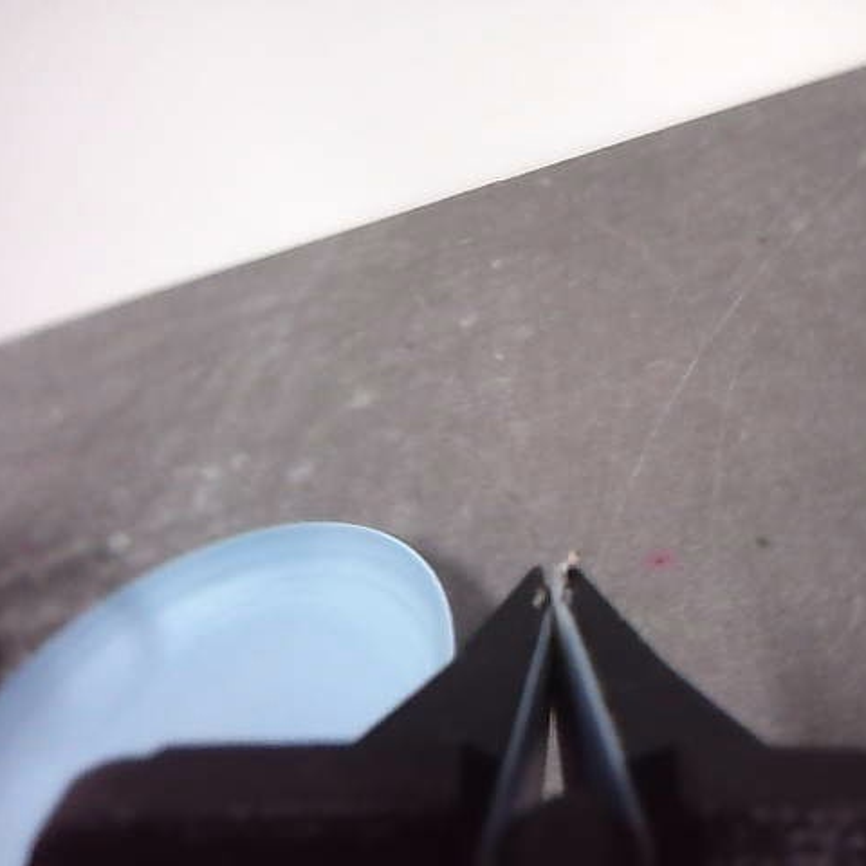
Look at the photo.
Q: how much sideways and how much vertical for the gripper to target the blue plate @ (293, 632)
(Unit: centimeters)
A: 10.3 centimeters left and 12.0 centimeters down
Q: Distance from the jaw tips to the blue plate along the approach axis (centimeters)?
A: Roughly 15.8 centimeters
